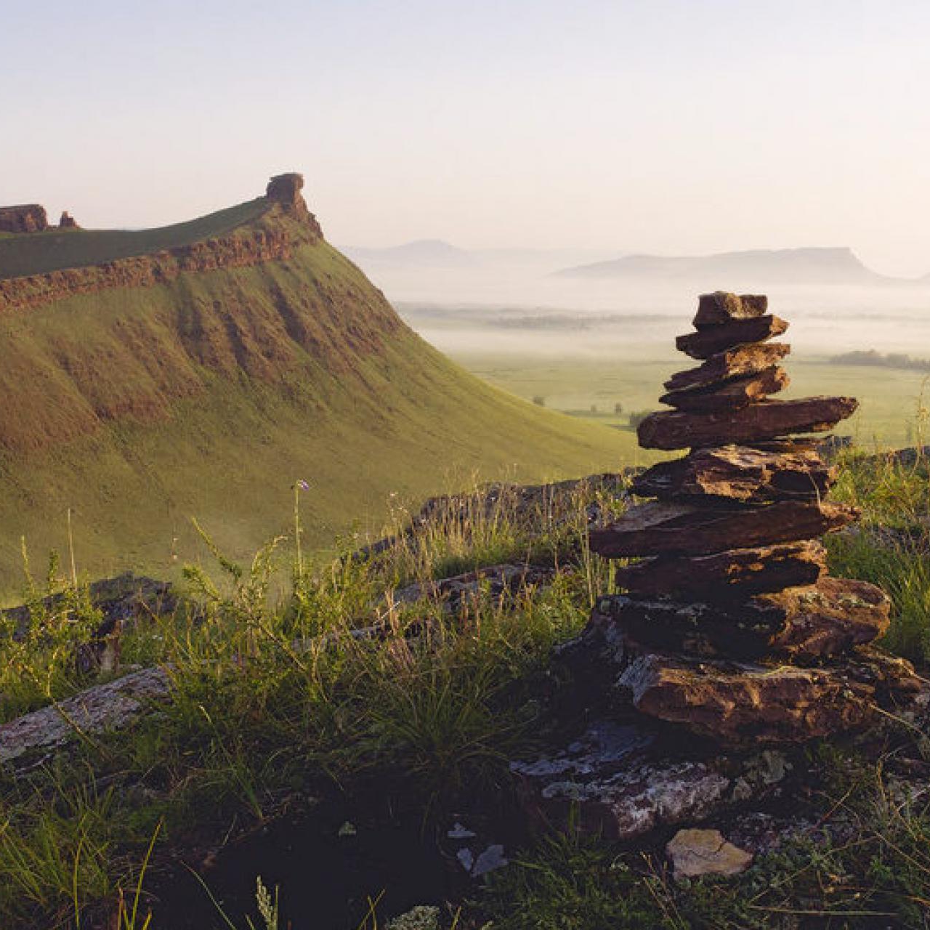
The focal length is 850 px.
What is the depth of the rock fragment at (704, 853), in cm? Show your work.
Opposite edges: (668, 861), (752, 855)
Physical size ≈ 35.7 cm
Apparent size = √((752 - 668)² + (861 - 855)²) = 84 px
Depth = focal length · physical size / apparent size = 850 · 35.7 / 84 = 361.3 cm
